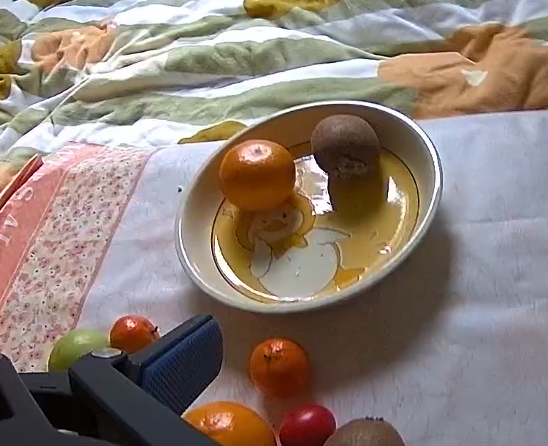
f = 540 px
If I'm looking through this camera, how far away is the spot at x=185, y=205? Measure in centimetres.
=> 42.4 centimetres
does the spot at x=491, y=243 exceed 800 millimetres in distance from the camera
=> no
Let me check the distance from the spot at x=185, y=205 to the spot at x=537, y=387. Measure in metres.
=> 0.284 metres
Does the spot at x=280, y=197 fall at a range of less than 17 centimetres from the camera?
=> no
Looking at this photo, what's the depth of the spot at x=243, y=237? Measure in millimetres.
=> 421 millimetres
